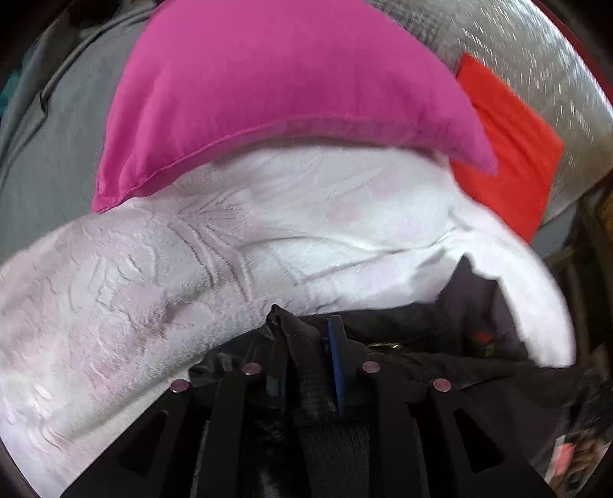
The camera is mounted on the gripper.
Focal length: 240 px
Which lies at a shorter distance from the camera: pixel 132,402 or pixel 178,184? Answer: pixel 132,402
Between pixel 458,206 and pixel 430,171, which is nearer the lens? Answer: pixel 430,171
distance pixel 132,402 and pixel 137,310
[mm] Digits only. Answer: 75
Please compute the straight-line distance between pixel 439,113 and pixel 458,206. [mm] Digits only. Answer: 187
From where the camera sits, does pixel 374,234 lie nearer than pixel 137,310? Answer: No
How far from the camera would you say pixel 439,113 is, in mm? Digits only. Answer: 132
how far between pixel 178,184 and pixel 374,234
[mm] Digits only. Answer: 208
